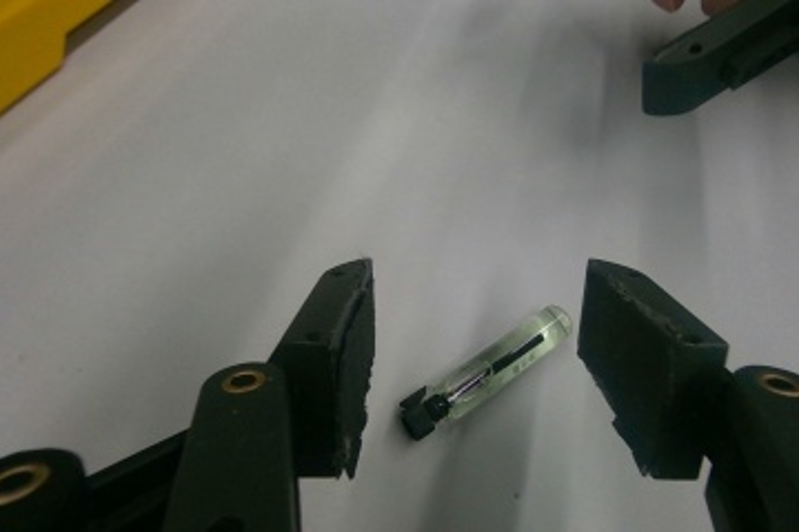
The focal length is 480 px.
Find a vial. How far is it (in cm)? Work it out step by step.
Location: (449, 400)
Endpoints: (475, 355), (498, 390)
Apparent size = √((498 - 475)² + (390 - 355)²) = 42 px
Actual size ≈ 1.1 cm
Distance = focal length · actual size / apparent size = 480 · 1.1 / 42 = 12.6 cm
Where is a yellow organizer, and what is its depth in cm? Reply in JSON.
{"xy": [16, 27], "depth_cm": 15.9}
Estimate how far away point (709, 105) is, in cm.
21.1
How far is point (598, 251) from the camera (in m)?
0.16
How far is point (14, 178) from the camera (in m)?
0.15
